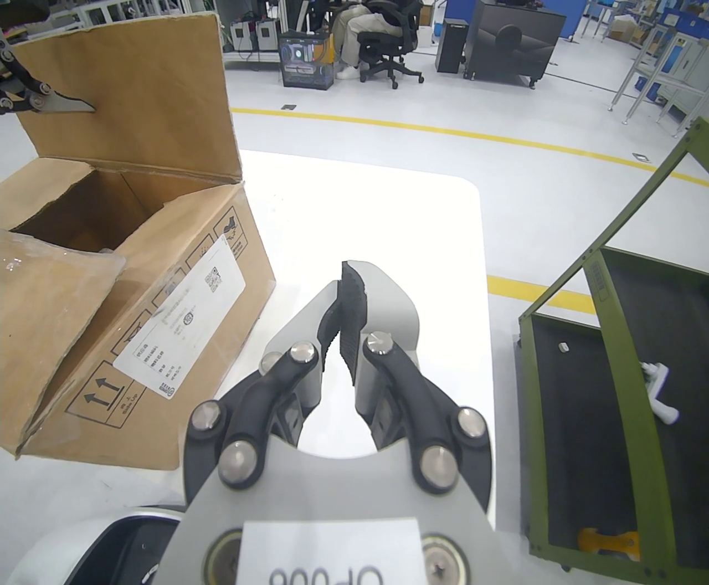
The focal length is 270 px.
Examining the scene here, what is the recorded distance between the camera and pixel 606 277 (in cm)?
56.1

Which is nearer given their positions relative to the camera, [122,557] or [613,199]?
[122,557]

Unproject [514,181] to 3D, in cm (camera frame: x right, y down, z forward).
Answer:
(105.8, -63.2, 160.2)

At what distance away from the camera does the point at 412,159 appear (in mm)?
1745

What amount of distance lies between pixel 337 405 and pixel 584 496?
796 mm

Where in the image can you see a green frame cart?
(610, 389)

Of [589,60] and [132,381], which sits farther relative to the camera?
[589,60]

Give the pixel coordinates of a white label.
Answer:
(176, 327)

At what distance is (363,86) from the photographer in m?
2.506

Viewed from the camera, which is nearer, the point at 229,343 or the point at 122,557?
the point at 229,343

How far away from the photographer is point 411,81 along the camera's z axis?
2584 millimetres

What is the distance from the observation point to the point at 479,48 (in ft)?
8.020

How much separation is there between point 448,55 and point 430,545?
378.9cm

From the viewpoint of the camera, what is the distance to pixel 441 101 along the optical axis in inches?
90.86

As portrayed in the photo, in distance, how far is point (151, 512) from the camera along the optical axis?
0.487 meters

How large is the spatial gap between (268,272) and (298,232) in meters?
0.120

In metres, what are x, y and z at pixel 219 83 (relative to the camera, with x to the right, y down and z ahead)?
(-0.093, -0.150, 0.192)

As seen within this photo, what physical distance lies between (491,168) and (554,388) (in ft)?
4.760

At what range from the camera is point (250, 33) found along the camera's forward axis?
2.575 meters
